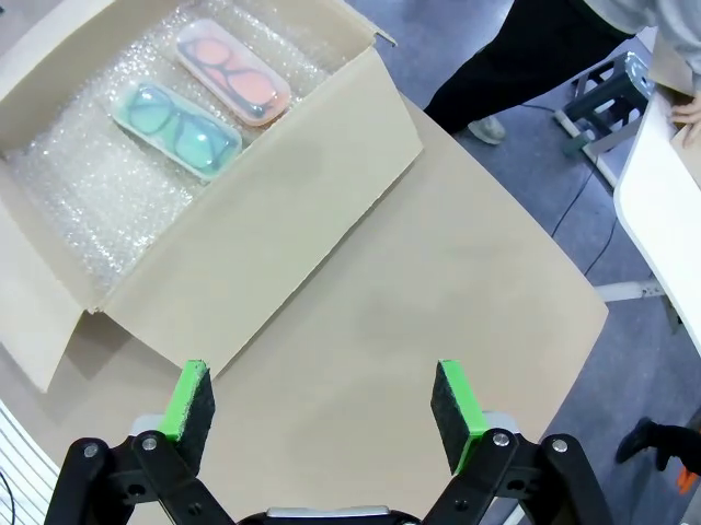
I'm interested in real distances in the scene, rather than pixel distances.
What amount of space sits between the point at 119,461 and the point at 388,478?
0.364 meters

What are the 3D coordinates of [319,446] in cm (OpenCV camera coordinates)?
(-3.2, 18.1, 37.7)

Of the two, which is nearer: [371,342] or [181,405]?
[181,405]

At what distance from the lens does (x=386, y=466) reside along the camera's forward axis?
15.28 inches

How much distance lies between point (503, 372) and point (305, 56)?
441 mm

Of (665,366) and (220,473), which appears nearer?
(220,473)

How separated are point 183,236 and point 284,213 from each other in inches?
3.60

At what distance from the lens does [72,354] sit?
0.335 meters

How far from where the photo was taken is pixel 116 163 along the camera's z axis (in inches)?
14.40

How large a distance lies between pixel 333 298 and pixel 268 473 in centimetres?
19.5

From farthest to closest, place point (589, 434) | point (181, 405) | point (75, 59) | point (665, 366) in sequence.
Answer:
point (665, 366) > point (589, 434) > point (75, 59) > point (181, 405)

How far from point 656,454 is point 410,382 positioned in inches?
83.77

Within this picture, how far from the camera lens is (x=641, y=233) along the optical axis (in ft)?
1.736

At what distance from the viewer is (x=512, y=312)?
1.453ft

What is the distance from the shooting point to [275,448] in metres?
0.368

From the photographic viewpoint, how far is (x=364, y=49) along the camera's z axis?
0.363 metres

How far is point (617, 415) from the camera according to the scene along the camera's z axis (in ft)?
4.815

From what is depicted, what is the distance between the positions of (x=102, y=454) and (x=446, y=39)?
194.7cm

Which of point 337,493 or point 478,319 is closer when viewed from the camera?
point 337,493

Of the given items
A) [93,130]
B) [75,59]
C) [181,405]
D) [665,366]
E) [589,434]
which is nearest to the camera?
[181,405]

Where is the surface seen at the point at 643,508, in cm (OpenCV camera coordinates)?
(161.9, 131.7, 145.3)

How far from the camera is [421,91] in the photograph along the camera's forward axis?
4.930ft

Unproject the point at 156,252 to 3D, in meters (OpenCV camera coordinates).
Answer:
(-0.150, -0.014, 0.279)
